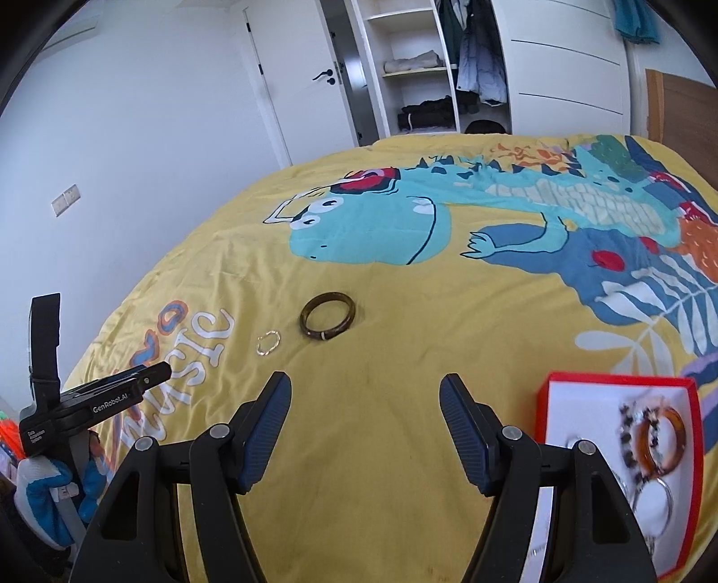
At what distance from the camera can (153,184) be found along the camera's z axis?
114.7cm

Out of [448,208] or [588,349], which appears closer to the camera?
[588,349]

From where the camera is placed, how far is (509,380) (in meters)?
0.234

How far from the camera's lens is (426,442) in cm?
21.7

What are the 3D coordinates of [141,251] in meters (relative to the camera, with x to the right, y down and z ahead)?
(-1.265, -0.311, 1.161)

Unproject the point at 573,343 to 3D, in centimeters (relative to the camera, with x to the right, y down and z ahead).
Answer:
(22.3, 4.0, 23.5)

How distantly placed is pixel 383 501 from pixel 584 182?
760 millimetres

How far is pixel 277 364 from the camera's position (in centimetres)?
32.0

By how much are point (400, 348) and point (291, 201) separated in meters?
0.588

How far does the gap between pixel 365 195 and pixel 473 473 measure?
625mm

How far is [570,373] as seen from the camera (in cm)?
18.3

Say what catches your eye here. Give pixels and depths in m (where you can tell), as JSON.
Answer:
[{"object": "red box", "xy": [557, 390], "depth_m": 0.200}, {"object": "amber bangle", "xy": [662, 440]}]

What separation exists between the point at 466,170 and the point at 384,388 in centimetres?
60.4

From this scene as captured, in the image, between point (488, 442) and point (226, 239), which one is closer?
point (488, 442)

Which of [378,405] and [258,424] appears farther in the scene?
[378,405]

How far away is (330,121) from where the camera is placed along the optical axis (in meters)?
1.543

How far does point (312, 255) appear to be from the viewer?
470mm

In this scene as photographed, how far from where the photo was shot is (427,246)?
0.415 m
